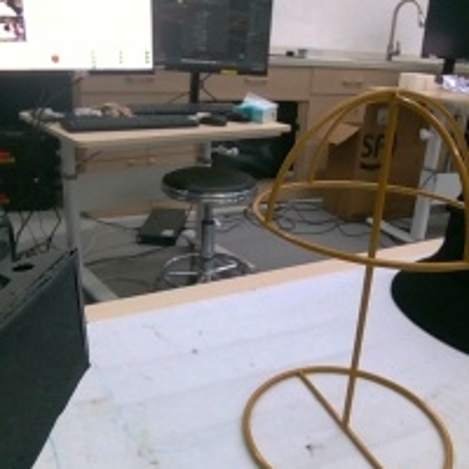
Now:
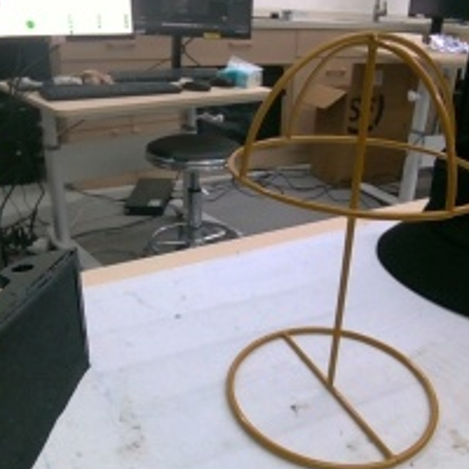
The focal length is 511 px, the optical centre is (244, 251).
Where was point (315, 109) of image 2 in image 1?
[328, 144]
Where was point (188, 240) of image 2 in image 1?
[200, 271]
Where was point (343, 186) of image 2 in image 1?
[355, 221]
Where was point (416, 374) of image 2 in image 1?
[430, 416]
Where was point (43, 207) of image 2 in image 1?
[58, 234]
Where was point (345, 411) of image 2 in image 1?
[361, 453]
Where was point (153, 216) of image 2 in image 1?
[165, 246]
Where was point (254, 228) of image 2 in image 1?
[267, 262]
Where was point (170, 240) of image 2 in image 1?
[181, 270]
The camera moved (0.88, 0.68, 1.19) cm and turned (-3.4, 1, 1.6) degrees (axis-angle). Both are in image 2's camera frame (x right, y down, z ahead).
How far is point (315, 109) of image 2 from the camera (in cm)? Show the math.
Same point in image 1: (328, 144)
Lens distortion: small
Corrected for the turn = (328, 144) rotated by (3.4, -1, -1.6) degrees = (317, 110)
Disparity in x = 317 − 315 = 2 px, too small to triangulate
Depth by eye ≈ 290.1 cm
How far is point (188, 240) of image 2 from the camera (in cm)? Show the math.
Same point in image 1: (200, 271)
Lens distortion: small
Corrected for the turn = (200, 271) rotated by (3.4, -1, -1.6) degrees = (191, 242)
Disparity in x = 191 − 188 = 3 px, too small to triangulate
Depth by eye ≈ 186.5 cm
